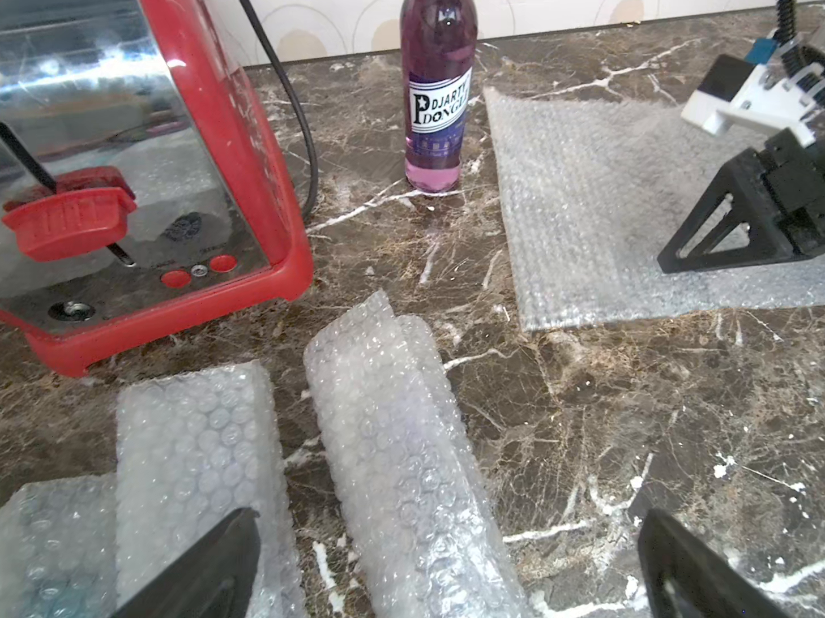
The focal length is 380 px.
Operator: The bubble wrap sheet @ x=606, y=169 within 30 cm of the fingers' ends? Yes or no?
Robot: No.
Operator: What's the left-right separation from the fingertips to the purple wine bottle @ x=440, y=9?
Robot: Left by 0.5 cm.
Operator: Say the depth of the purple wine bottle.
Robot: Approx. 23.6 cm.
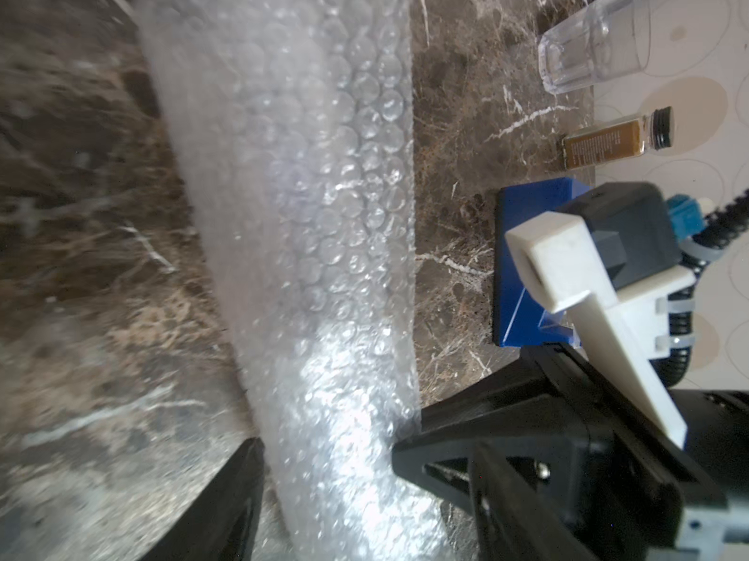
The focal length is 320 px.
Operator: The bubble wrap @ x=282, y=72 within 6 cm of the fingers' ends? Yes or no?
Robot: No.
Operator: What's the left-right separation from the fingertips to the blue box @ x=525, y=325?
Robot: Right by 15.4 cm.
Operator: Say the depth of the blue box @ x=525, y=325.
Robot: Approx. 30.4 cm.
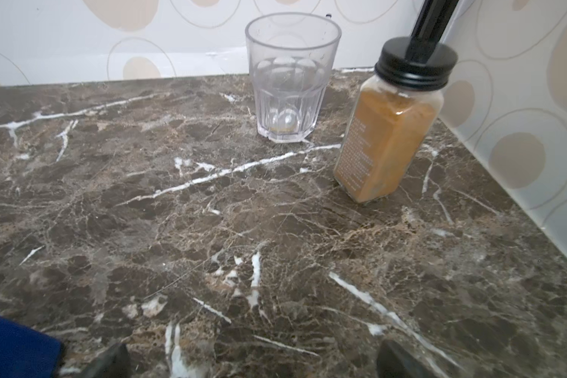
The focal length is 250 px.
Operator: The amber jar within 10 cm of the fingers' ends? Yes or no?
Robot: No.
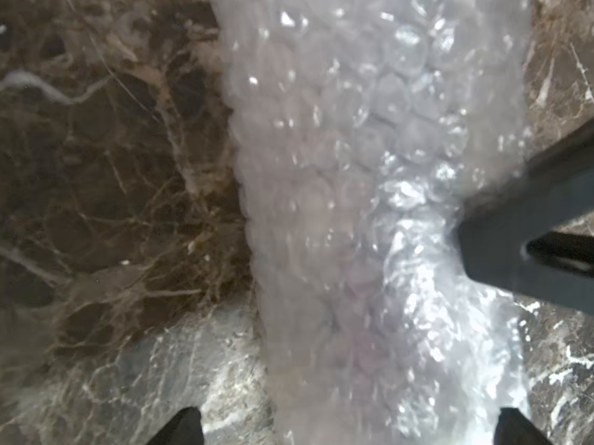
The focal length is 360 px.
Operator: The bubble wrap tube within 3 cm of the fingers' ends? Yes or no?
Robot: No.
